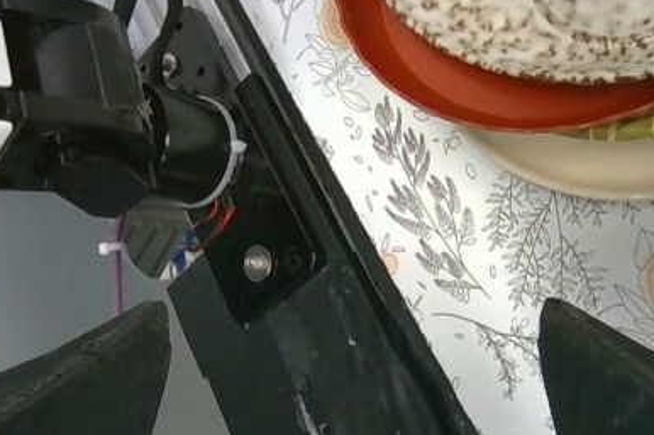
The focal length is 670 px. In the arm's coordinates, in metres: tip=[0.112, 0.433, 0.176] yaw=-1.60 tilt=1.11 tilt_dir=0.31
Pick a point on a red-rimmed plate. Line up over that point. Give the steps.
Red-rimmed plate: pixel (454, 90)
Spot straight below the gripper: (569, 320)
Offset right in the picture ≈ -0.027 m
Offset up in the picture ≈ 0.090 m
Picture right, in the arm's axes = (cos(yaw), sin(yaw)) = (cos(-1.60), sin(-1.60)) = (-0.029, -1.000)
Picture up, in the arm's axes = (-sin(yaw), cos(yaw)) = (1.000, -0.029)
Move = offset right × picture right + offset up × picture up = -0.027 × (-0.029, -1.000) + 0.090 × (1.000, -0.029) = (0.091, 0.024) m
New position = tip + move = (0.112, 0.433) + (0.091, 0.024) = (0.203, 0.457) m
Length of the move = √(0.091² + 0.024²) = 0.094 m
Lined up before the move (within 0.02 m)? 0.094 ≥ 0.02, so no
